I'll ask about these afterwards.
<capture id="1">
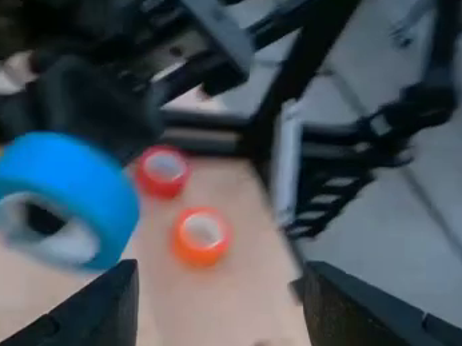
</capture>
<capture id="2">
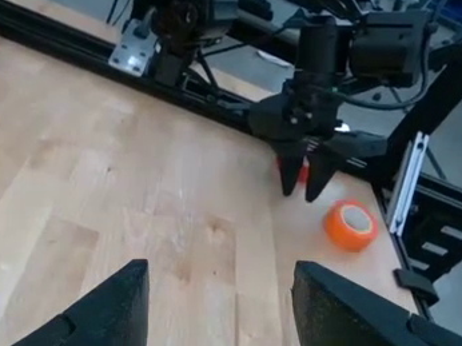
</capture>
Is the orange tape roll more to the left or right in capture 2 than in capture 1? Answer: right
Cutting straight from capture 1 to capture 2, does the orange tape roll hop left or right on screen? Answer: right
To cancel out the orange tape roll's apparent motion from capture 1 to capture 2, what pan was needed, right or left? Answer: right
